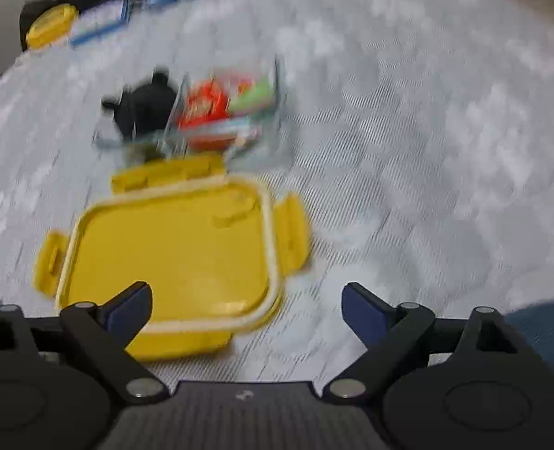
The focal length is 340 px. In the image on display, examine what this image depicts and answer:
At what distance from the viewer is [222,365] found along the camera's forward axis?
0.675ft

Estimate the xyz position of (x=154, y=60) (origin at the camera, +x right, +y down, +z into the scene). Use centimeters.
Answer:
(-19.2, -26.2, 48.0)

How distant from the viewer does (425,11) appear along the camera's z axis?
504 mm

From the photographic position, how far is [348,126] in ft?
1.08

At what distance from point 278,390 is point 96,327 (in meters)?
0.05

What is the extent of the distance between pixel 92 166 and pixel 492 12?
0.77 m

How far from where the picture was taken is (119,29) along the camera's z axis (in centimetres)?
62.1

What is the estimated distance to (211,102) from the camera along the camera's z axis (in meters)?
0.31

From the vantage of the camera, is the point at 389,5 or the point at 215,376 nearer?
the point at 215,376

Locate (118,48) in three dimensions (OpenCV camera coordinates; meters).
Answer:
(-0.297, -0.337, 0.546)

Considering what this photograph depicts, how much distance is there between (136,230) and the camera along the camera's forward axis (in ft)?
0.90

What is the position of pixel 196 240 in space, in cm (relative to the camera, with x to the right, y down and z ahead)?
(-6.2, 1.2, 26.2)

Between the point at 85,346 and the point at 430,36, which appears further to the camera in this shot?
the point at 430,36

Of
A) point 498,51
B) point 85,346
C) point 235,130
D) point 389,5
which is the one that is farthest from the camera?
point 389,5

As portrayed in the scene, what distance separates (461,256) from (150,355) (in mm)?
228

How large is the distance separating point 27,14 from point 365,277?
1.24 m

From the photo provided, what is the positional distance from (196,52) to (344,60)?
230mm

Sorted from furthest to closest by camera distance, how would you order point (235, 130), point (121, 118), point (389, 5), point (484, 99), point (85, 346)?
point (389, 5) > point (484, 99) > point (121, 118) > point (235, 130) > point (85, 346)

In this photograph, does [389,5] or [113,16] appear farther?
[113,16]

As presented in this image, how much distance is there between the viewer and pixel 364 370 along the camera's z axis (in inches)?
2.61

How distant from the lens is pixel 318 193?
0.922 feet

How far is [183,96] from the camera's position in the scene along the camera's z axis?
0.33 m
